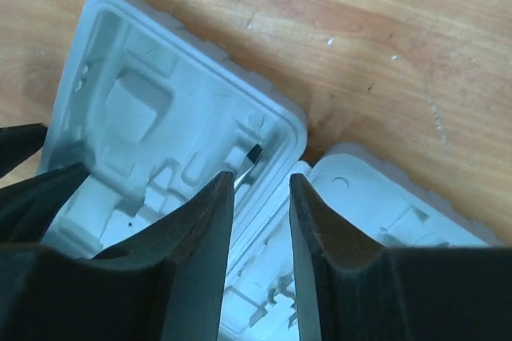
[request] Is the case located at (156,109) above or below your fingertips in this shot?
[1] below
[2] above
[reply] 2
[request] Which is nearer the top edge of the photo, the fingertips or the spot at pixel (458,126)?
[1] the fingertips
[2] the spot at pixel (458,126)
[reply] 2
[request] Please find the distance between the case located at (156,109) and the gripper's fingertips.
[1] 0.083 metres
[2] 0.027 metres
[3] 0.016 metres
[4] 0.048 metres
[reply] 1
